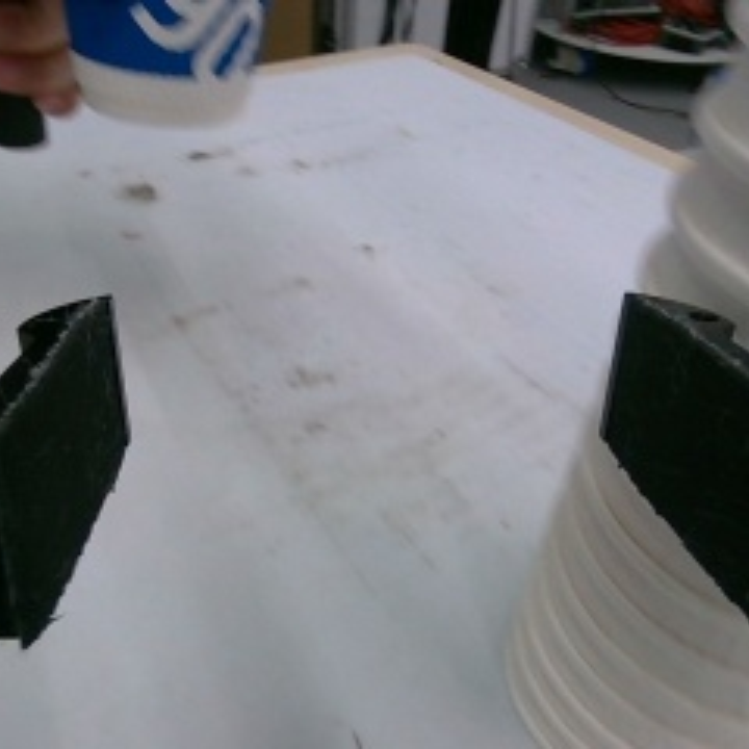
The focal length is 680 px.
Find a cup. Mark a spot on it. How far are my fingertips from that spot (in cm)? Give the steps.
Where the fingertips would meet: pixel (365, 413), depth ~ 11.2 cm
Cup: pixel (163, 51), depth ~ 20.3 cm
Ahead = object depth - fingertip depth = 20.3 - 11.2 = 9.1 cm
Right of the fingertips ~ -5.3 cm
Down from the fingertips ~ -10.3 cm
Straight-line distance = sqrt(ahead**2 + right**2 + down**2) = sqrt(9.1**2 + (-5.3)**2 + (-10.3)**2) = 14.7 cm
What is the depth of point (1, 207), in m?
0.423
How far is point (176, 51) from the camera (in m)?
0.204
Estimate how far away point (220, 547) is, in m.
0.235
